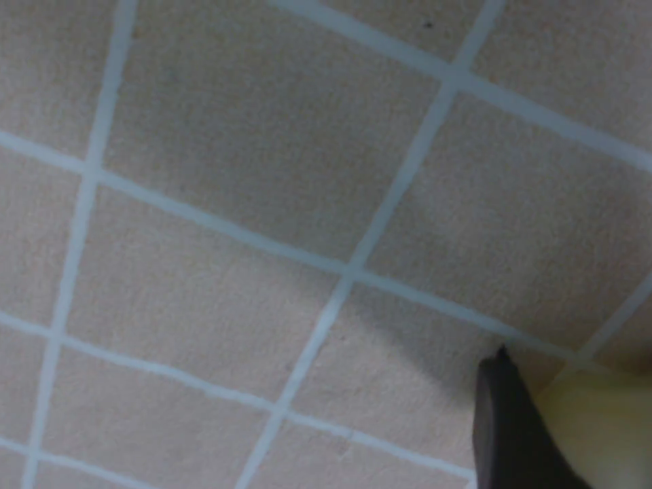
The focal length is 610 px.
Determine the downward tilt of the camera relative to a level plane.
59°

